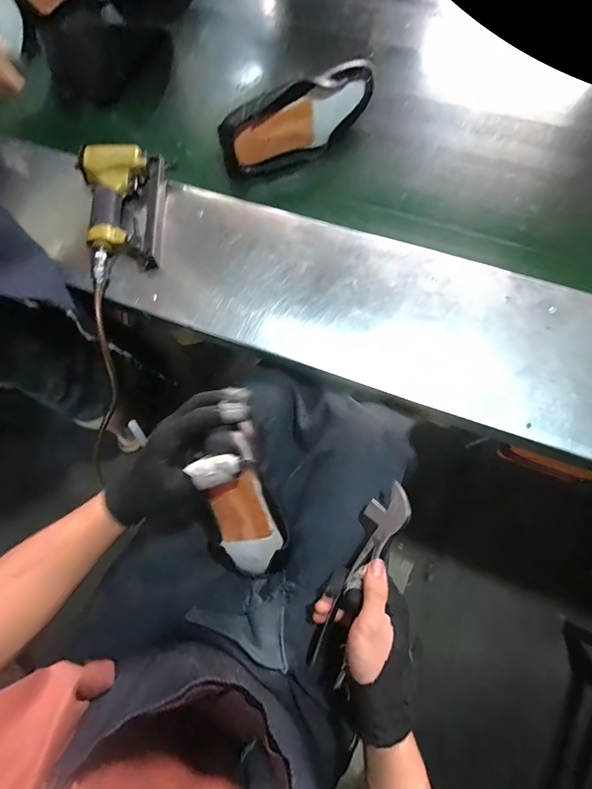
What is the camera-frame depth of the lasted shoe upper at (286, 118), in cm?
60.6
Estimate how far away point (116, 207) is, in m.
0.529
